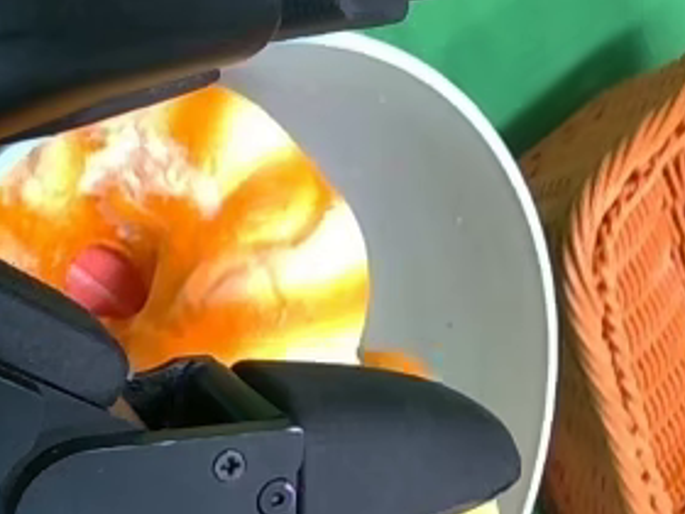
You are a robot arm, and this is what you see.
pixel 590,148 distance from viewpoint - 13.9 in
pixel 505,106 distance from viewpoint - 15.4 in
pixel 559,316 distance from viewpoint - 12.4 in
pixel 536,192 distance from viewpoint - 14.0 in
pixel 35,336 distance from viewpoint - 3.7 in
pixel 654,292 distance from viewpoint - 18.3 in
